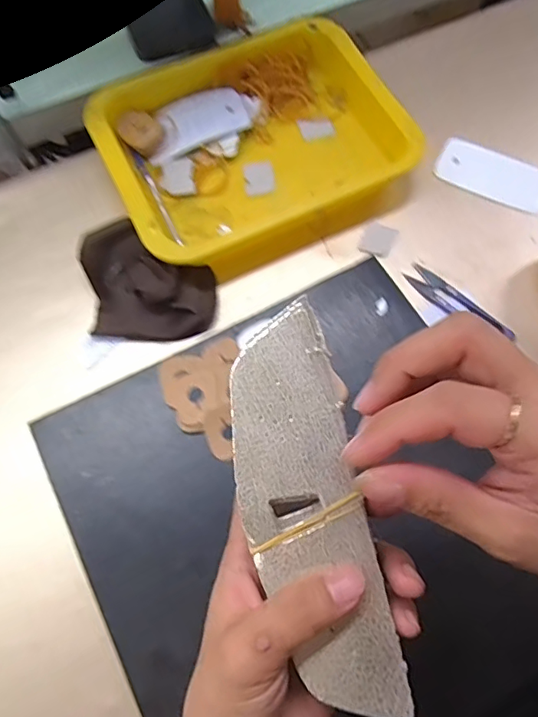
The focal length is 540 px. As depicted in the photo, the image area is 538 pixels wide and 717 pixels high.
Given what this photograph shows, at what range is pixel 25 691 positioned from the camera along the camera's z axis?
0.347m

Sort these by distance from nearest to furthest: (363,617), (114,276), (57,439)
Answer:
(363,617) → (57,439) → (114,276)

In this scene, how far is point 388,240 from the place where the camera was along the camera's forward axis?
1.537ft

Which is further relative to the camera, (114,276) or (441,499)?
(114,276)

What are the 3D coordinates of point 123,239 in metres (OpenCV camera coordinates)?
(-0.123, -0.101, 0.454)

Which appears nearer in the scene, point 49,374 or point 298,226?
point 49,374

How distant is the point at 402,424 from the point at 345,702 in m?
0.120

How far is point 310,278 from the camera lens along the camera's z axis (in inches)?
18.06

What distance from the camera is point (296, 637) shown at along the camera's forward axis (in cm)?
20.3

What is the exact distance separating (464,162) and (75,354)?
1.276ft

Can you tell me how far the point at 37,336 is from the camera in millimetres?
440

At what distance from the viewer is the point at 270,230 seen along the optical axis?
1.552ft

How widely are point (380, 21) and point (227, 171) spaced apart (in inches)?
29.95

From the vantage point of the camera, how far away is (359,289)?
16.88 inches

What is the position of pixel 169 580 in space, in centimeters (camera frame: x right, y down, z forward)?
(-6.6, 14.9, 35.9)

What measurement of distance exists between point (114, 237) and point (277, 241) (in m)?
0.138

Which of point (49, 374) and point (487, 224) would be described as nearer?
point (49, 374)

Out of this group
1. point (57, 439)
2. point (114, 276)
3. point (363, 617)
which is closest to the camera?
point (363, 617)

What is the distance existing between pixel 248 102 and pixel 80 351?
0.283m

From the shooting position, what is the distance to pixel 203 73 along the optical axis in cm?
50.1

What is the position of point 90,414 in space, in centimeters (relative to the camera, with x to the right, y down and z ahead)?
(-13.2, 4.2, 39.6)

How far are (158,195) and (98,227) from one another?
0.063 metres

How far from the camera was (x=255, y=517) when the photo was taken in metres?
0.227
